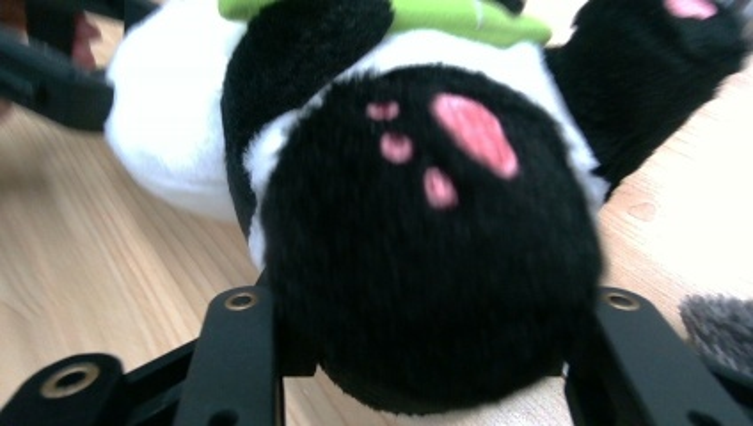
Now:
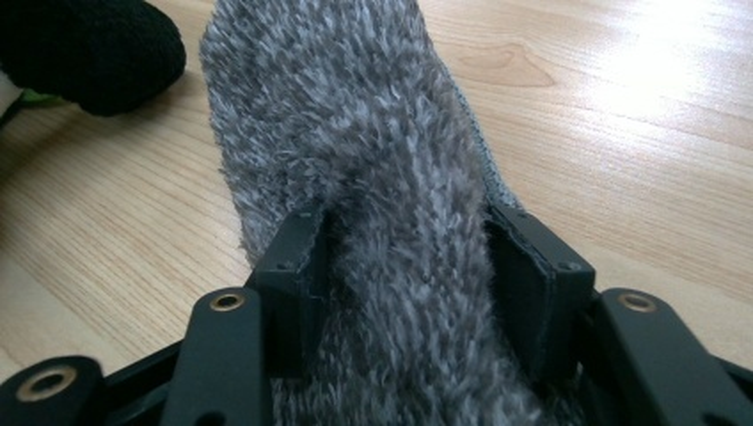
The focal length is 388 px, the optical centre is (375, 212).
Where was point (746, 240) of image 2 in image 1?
out of view
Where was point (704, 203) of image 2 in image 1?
out of view
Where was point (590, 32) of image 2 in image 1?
out of view
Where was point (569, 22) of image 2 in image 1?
out of view
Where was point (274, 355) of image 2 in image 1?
on the gripper
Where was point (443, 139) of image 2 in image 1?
out of view
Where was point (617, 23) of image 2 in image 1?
out of view
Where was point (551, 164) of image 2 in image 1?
out of view
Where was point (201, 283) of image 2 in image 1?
out of view
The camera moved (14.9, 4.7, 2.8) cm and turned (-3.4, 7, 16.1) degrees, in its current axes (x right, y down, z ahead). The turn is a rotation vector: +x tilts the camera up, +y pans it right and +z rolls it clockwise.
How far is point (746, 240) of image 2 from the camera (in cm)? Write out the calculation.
Same point in image 1: out of view, so can't triangulate
Depth ≈ 10.8 cm
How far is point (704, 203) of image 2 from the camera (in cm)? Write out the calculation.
Same point in image 1: out of view, so can't triangulate
Depth ≈ 11.5 cm
